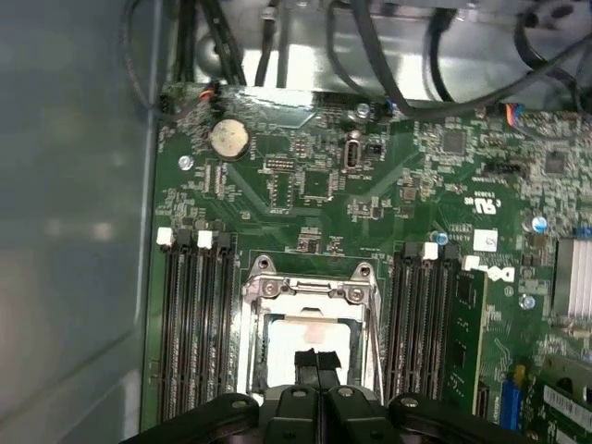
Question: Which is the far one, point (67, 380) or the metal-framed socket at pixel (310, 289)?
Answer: I'd go with the metal-framed socket at pixel (310, 289).

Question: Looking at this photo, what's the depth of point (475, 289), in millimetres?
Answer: 179 mm from the camera.

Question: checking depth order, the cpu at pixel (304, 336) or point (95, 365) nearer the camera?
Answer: Point (95, 365) is the nearer one.

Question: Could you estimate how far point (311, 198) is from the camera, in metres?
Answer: Roughly 0.204 m.

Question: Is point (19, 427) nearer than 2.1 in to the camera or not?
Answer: No.

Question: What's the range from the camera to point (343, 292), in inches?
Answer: That's 7.9 in.

